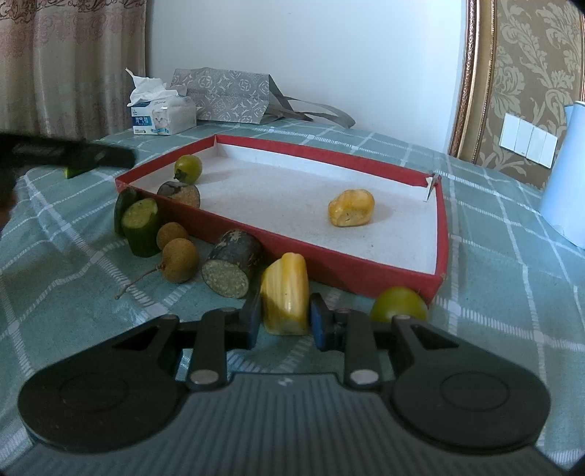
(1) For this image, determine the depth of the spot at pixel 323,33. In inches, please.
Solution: The depth is 25.8 in.
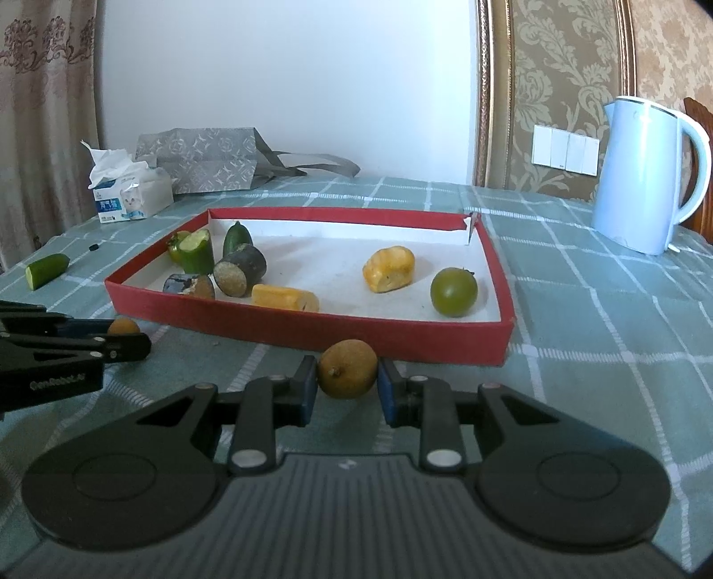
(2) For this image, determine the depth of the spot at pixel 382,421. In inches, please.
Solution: The depth is 6.4 in.
